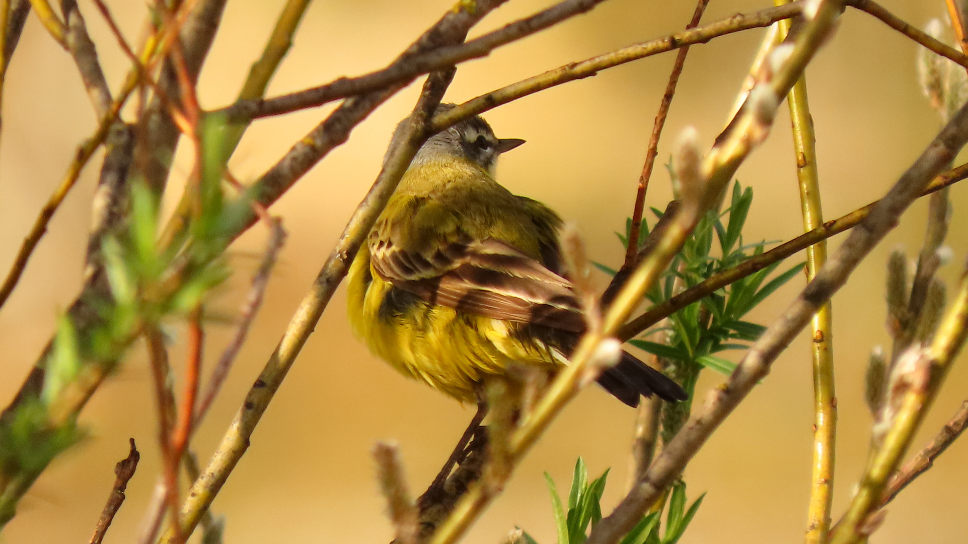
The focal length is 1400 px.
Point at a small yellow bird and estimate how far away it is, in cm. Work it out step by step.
Location: (473, 276)
Edges: (398, 189), (627, 404)
Apparent size = sqrt((627 - 398)^2 + (404 - 189)^2) = 314 px
Real size ≈ 8.5 cm
Distance = focal length * real size / apparent size = 1400 * 8.5 / 314 = 37.9 cm
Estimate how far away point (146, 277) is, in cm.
16.7
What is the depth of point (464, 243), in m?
0.381
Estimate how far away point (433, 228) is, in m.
0.395
